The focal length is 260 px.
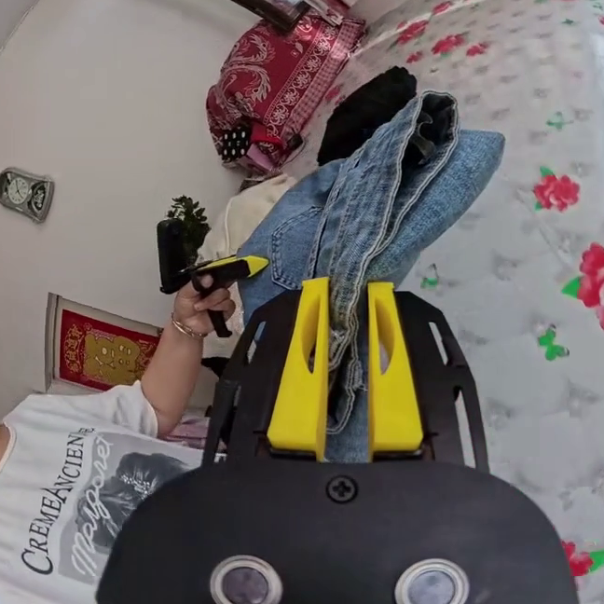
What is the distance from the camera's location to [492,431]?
12.78 inches

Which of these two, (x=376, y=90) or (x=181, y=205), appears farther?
(x=181, y=205)

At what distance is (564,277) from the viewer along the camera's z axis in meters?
0.284

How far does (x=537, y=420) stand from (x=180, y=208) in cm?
182.2

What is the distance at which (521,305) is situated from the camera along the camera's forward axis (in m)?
0.341

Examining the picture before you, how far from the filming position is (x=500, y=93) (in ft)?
1.373

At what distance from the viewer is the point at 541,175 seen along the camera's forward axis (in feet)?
1.088

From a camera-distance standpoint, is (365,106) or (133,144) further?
(133,144)

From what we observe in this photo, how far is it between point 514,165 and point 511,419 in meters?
0.500

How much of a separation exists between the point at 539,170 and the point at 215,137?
211.7 cm

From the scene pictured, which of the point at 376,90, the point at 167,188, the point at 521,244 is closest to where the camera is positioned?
the point at 521,244

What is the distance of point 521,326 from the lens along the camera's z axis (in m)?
0.333

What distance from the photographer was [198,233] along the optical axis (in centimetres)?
150.0

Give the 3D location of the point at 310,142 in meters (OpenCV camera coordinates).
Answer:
(0.028, -0.887, 1.300)

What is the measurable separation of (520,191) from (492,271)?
7.18 inches

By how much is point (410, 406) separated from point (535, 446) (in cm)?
42.1

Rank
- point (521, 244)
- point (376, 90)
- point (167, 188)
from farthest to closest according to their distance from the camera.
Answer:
1. point (167, 188)
2. point (376, 90)
3. point (521, 244)

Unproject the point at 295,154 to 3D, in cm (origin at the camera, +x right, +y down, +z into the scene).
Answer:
(-5.6, -87.6, 141.8)

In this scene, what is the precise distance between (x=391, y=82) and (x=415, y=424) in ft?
2.731

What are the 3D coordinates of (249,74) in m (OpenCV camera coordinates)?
(-0.380, -1.403, 1.253)

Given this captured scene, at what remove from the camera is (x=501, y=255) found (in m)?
0.387

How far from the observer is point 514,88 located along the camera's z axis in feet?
1.246

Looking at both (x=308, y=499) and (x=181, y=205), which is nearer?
(x=308, y=499)
